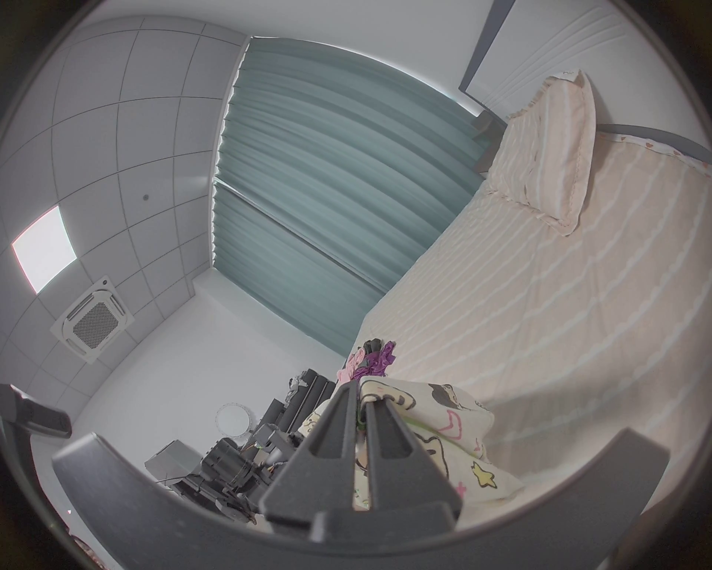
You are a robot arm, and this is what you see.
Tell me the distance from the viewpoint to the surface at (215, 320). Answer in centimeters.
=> 272.9 centimeters
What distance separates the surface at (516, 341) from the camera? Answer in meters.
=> 0.323 meters
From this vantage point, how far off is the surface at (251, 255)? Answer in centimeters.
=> 241.6 centimeters
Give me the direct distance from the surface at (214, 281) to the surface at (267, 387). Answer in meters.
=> 1.912 meters
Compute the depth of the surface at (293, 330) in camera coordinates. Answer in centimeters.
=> 295.6 centimeters
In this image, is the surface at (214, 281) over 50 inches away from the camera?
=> yes
